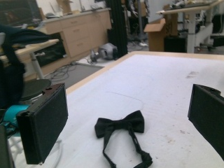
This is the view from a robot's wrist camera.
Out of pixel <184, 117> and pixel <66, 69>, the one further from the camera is pixel <66, 69>.
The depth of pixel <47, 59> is 271 centimeters.
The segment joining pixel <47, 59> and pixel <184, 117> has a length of 278 centimeters.
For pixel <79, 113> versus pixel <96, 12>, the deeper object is pixel <96, 12>.
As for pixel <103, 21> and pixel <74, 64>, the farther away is pixel <103, 21>.
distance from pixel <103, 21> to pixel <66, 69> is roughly 149 centimeters
